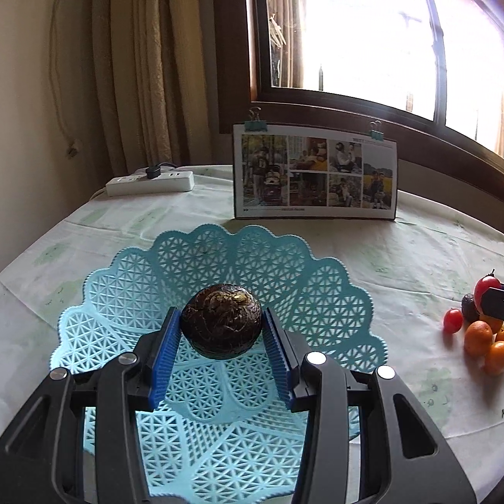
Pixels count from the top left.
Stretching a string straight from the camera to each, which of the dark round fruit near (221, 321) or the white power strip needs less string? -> the dark round fruit
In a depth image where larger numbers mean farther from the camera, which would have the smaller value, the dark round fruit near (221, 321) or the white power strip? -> the dark round fruit
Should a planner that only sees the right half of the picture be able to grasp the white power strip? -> no
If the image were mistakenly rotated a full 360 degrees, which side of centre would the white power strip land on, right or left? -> left
